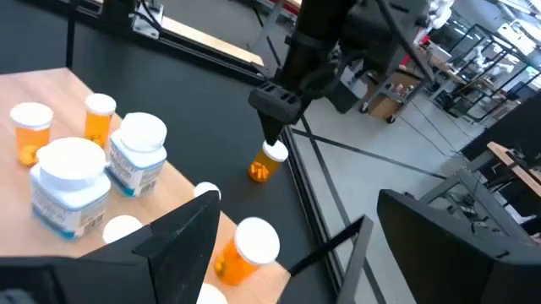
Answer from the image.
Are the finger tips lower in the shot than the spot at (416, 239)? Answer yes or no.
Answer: no
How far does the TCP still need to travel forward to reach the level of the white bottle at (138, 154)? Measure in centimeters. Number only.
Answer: 14.0
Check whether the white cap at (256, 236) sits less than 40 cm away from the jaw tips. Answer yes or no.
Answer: yes
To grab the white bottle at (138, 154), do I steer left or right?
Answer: left
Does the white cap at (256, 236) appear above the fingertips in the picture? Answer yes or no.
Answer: no
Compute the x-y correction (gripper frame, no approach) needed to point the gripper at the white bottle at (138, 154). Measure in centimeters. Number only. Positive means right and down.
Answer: -13.5, 3.5
